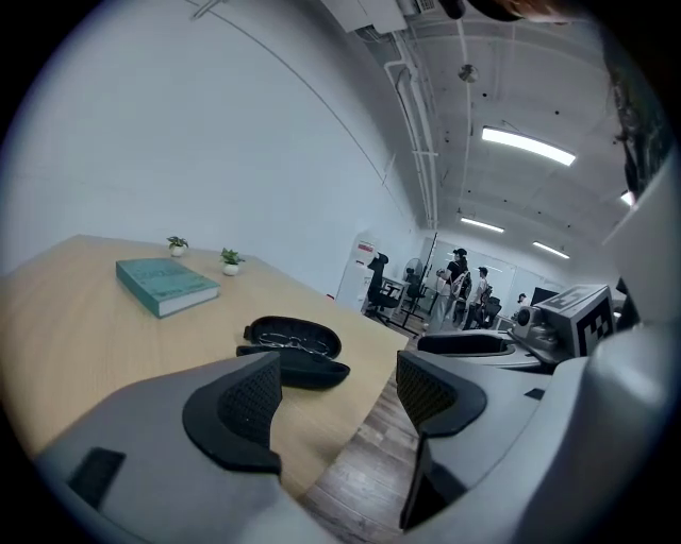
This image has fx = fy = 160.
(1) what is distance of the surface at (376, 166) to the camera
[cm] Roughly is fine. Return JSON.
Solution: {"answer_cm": 200}
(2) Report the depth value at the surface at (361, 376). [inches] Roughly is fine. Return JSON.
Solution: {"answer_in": 10}
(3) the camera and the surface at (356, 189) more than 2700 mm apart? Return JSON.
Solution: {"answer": false}
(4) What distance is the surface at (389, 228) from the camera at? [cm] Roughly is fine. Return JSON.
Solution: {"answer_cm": 308}
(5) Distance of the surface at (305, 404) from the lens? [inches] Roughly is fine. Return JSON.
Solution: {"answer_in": 7}
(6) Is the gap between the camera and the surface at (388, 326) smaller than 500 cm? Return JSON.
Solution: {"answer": true}
